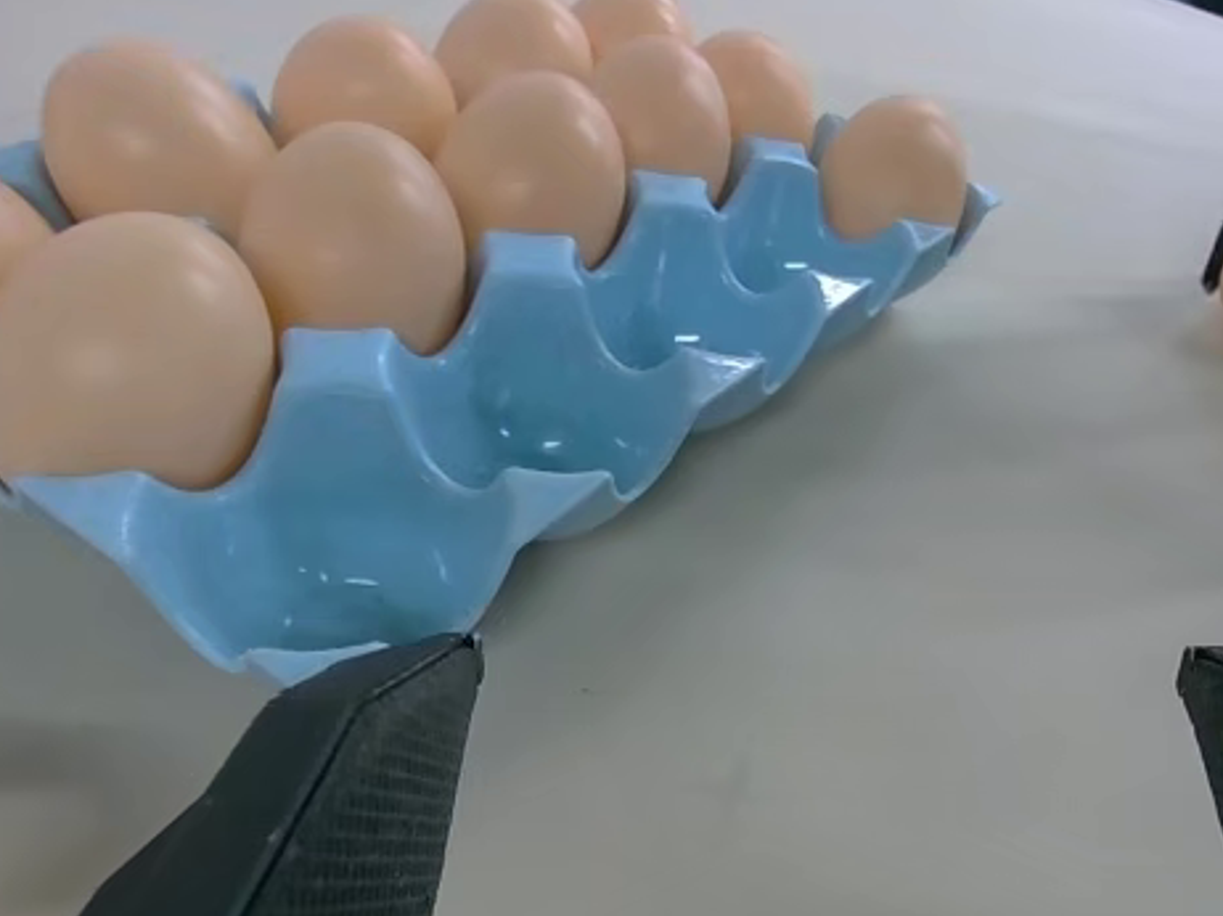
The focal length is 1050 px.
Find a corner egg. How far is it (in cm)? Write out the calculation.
Position in the image: (356, 67)
Edge pixels: (279, 74), (450, 90)
Size in pixels = √((450 - 279)² + (90 - 74)²) = 172 px
True size ≈ 3.2 cm
Depth = focal length · true size / size in pixels = 1050 · 3.2 / 172 = 19.5 cm
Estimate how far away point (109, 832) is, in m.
0.14
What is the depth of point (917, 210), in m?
0.24
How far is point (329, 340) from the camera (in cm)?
15.9
